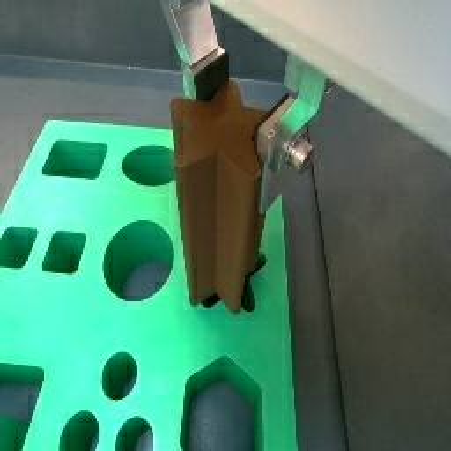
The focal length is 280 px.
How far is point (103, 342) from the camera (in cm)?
17.8
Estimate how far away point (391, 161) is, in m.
0.244
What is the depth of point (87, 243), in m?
0.210
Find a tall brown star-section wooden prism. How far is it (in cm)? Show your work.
Location: (219, 175)
Edge pixels: (178, 196), (256, 196)
Size in pixels = 256 - 178 = 78 px
Physical size ≈ 3.5 cm
Depth = focal length * physical size / size in pixels = 280 * 3.5 / 78 = 12.6 cm
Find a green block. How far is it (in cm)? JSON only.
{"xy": [74, 229], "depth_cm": 21.5}
